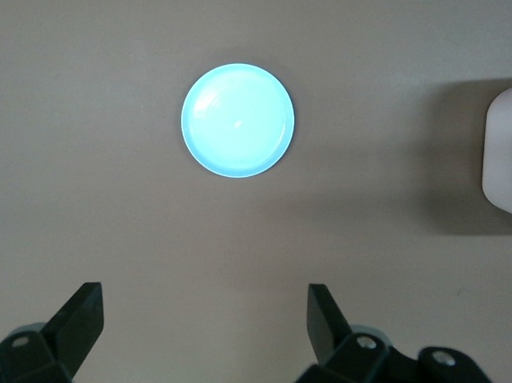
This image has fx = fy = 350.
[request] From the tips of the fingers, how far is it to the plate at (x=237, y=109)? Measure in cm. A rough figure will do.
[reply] 45 centimeters
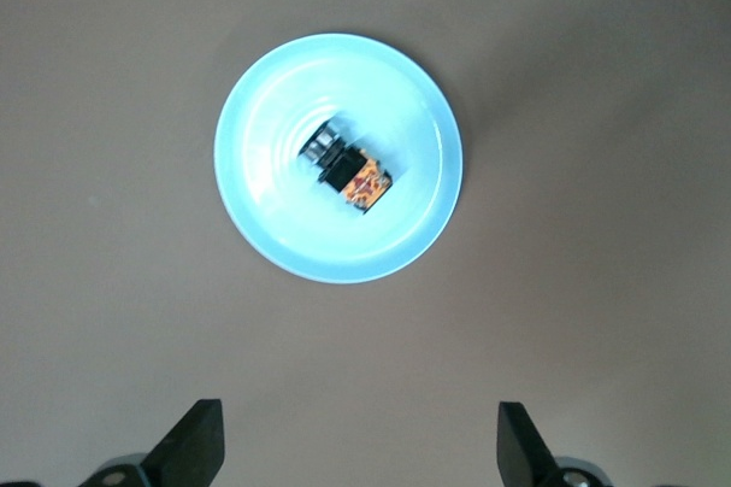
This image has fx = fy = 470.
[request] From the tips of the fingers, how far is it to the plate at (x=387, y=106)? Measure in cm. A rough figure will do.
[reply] 25 centimeters
